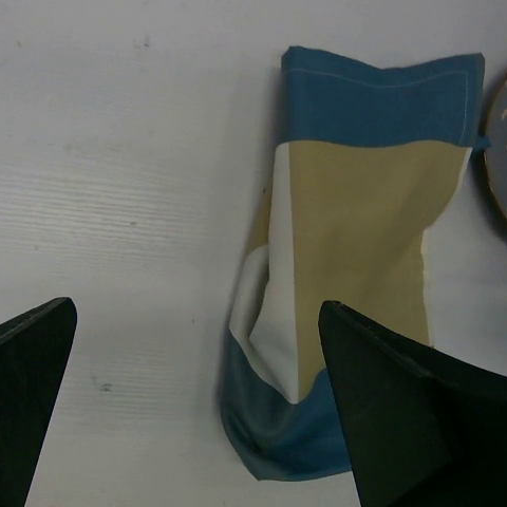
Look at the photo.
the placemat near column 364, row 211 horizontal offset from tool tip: Right by 125 mm.
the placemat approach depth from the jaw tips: 154 mm.
